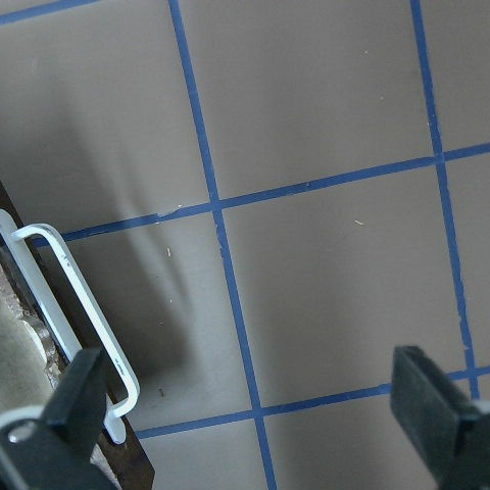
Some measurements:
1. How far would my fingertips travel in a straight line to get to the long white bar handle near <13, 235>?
10.4 inches
